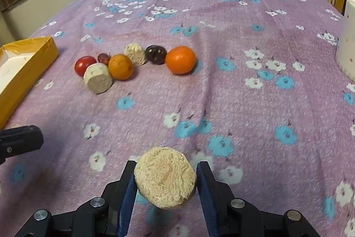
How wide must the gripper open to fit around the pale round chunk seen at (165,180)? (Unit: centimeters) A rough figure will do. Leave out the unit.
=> 3
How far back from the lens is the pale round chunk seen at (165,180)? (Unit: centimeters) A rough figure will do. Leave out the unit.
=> 10
